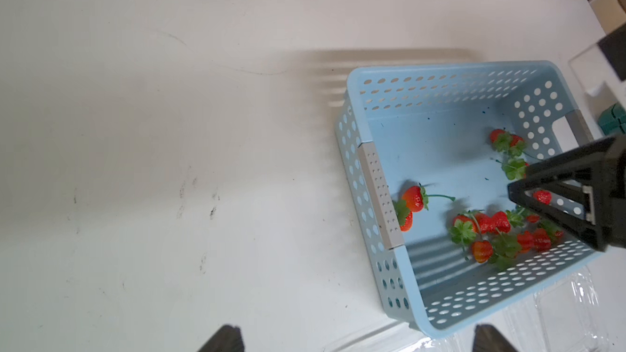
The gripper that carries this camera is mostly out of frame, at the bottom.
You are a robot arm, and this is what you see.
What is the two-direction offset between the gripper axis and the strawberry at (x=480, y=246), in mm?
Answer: Move the gripper 132 millimeters to the right and 145 millimeters down.
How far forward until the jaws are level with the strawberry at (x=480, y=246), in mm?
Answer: The strawberry at (x=480, y=246) is 204 millimeters ahead.
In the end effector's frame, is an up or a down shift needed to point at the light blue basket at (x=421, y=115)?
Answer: It's down in the gripper's frame.
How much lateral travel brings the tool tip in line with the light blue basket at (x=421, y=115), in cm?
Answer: From here, 7.8 centimeters to the right.
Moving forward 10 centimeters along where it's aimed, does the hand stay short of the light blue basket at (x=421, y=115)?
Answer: yes
